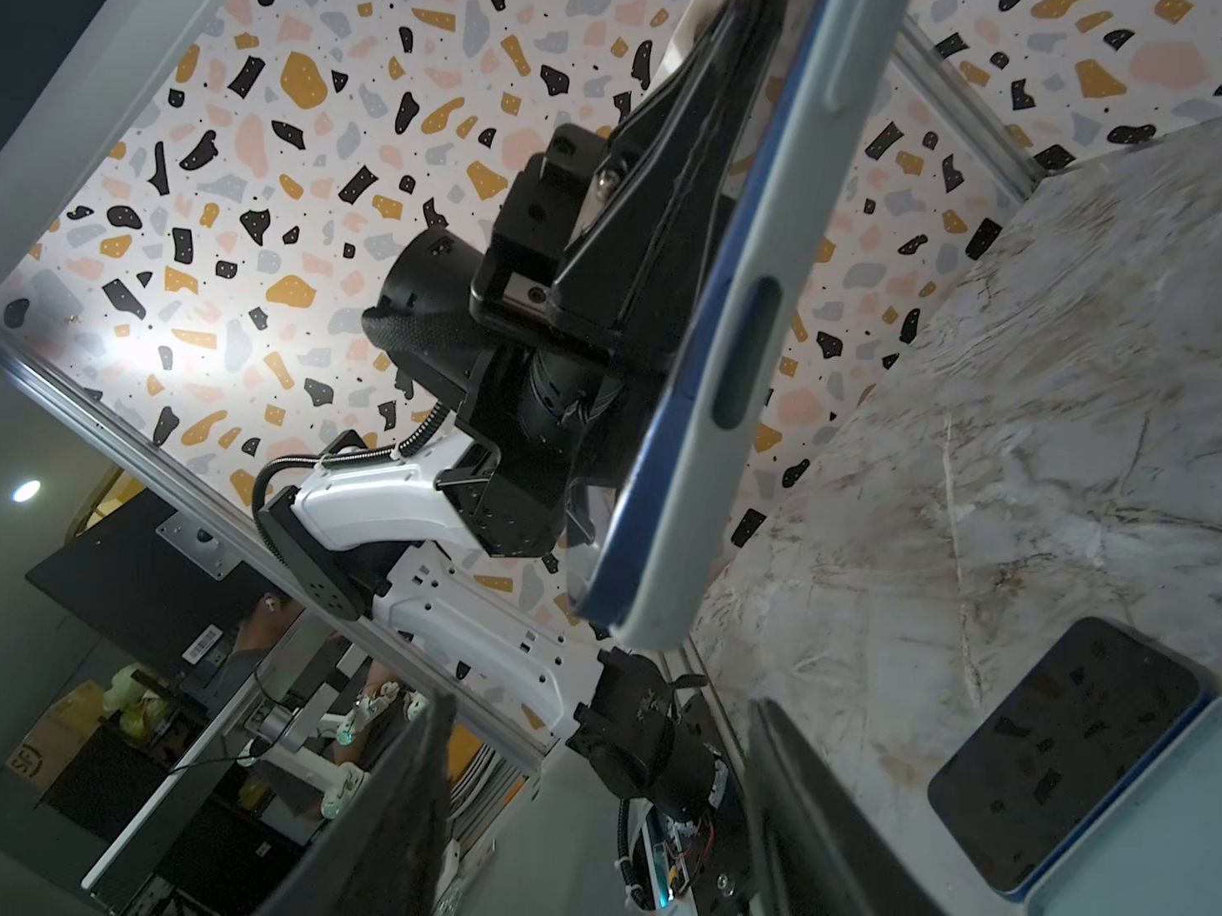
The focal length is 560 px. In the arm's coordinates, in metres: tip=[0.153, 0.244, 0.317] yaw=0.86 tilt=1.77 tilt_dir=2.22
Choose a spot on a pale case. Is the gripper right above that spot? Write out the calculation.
Pale case: at (746, 306)
Going straight down, the gripper lands: below the picture
Error right in the picture ≈ 0.063 m
Error up in the picture ≈ -0.001 m
Picture right, in the arm's axes = (cos(yaw), sin(yaw)) = (cos(0.86), sin(0.86)) = (0.652, 0.758)
Picture up, in the arm's axes = (-sin(yaw), cos(yaw)) = (-0.758, 0.652)
Move = error right × picture right + error up × picture up = 0.063 × (0.652, 0.758) + (-0.001) × (-0.758, 0.652) = (0.042, 0.047) m
Goal = tip + move = (0.153, 0.244) + (0.042, 0.047) = (0.195, 0.291) m
Length of the move = √(0.042² + 0.047²) = 0.063 m
Lined up (within 0.02 m)? 0.063 ≥ 0.02, so no
